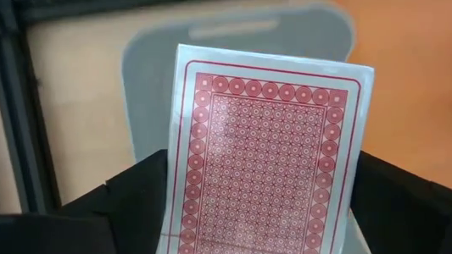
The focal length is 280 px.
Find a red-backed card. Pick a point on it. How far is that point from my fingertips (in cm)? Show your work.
Where the fingertips would meet: pixel (255, 157), depth ~ 11.0 cm
Red-backed card: pixel (270, 110), depth ~ 8.9 cm
Forward = object depth - fingertip depth = 8.9 - 11.0 = -2.1 cm
Right of the fingertips ~ 0.3 cm
Down from the fingertips ~ -1.9 cm
Straight-line distance = sqrt(forward**2 + right**2 + down**2) = sqrt((-2.1)**2 + 0.3**2 + (-1.9)**2) = 2.8 cm
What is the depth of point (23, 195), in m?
0.222
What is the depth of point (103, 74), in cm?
23.3
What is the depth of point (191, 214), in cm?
9.3
